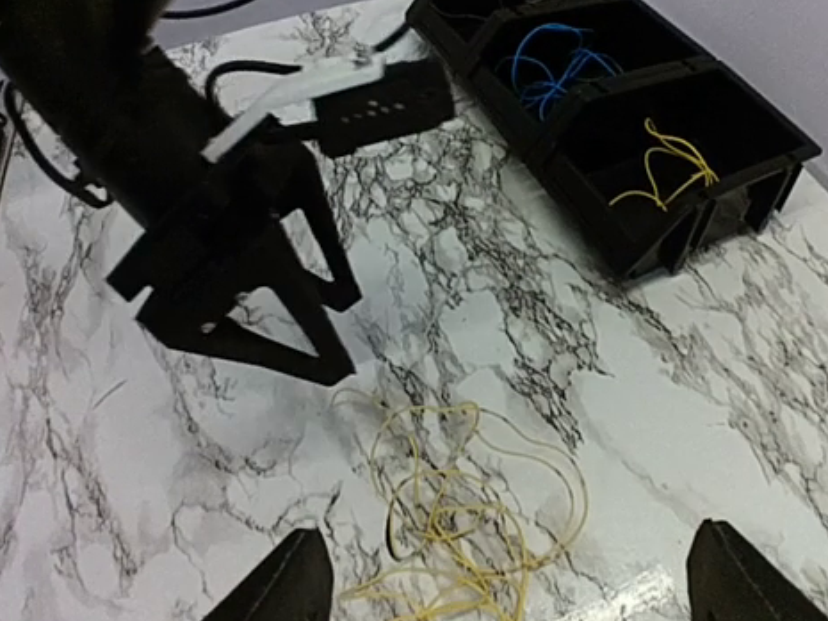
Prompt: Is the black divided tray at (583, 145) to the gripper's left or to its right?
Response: right

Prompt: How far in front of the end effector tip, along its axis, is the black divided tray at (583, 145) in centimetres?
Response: 37.6 centimeters

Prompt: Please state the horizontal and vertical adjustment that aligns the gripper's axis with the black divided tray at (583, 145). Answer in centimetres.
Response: right: 5.7 centimeters, down: 3.8 centimeters

